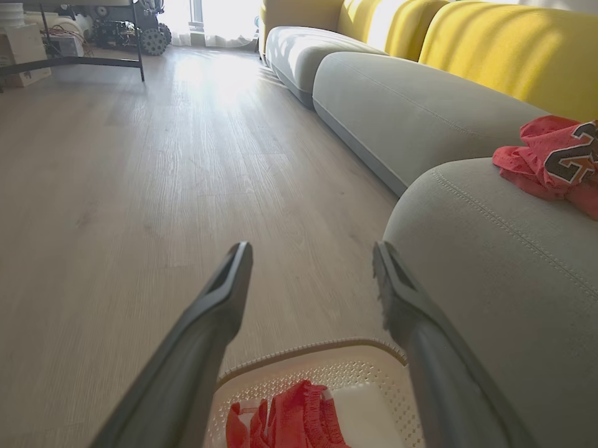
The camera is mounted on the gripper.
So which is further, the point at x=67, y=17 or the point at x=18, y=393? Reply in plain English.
Checking the point at x=67, y=17 against the point at x=18, y=393, the farther from the camera turns out to be the point at x=67, y=17.
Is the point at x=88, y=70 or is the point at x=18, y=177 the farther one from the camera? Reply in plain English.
Between the point at x=88, y=70 and the point at x=18, y=177, the one lying at greater depth is the point at x=88, y=70.
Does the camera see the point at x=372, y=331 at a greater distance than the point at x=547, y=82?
No
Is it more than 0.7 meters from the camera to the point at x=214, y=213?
Yes
